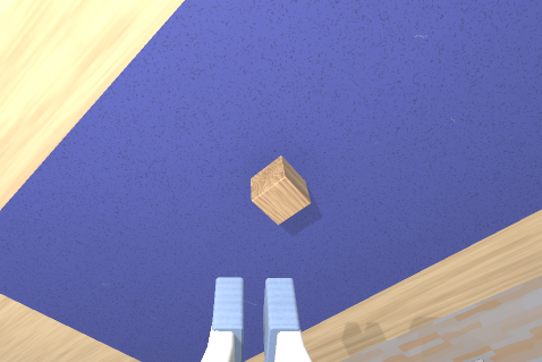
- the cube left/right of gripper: Right.
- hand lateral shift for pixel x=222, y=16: Left by 1.4 centimetres.
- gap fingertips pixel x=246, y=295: 23.8 centimetres.
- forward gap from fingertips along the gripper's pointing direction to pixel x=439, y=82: 15.4 centimetres.
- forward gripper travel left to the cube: 12.7 centimetres.
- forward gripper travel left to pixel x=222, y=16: 15.2 centimetres.
